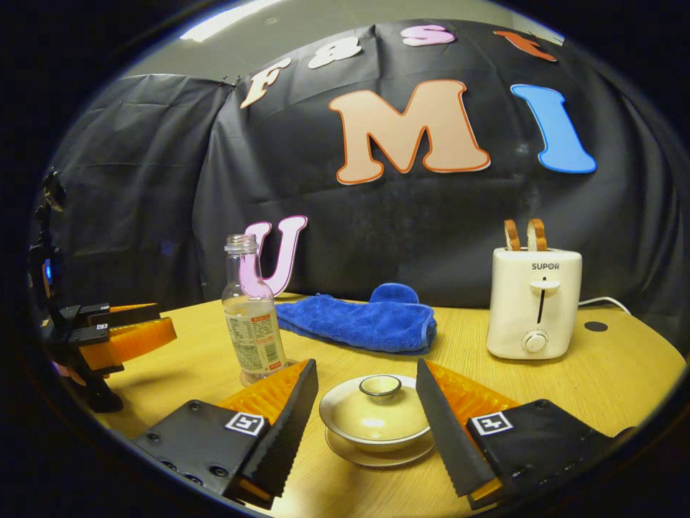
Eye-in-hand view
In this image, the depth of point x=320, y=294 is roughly 27.8 in.
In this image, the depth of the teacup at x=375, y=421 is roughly 4.4 in.
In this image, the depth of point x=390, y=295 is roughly 19.0 in.
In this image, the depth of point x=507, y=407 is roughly 2.5 in.
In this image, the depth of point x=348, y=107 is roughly 20.9 in.
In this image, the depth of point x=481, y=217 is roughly 17.3 in.
